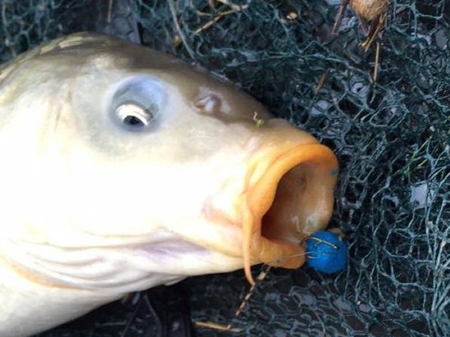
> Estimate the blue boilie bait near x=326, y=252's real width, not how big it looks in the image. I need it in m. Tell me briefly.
About 0.016 meters, judging by the image.
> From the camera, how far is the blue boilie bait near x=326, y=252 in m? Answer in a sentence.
It's 0.385 meters away.
